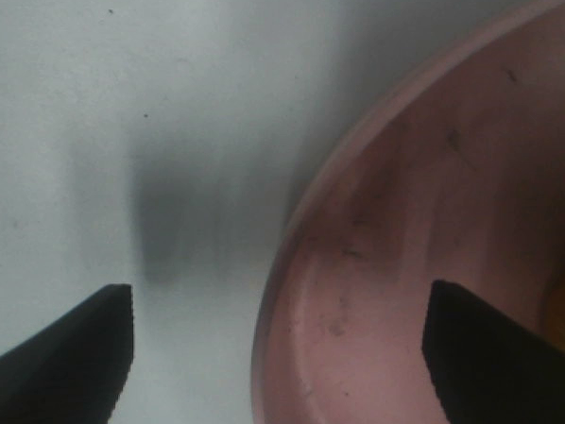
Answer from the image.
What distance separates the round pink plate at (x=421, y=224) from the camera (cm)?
11.8cm

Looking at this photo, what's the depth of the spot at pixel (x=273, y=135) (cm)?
10.7cm

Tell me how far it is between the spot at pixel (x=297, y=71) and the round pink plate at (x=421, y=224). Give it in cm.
4.9cm

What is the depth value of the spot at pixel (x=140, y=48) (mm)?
98mm

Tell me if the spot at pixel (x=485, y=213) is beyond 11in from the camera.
no

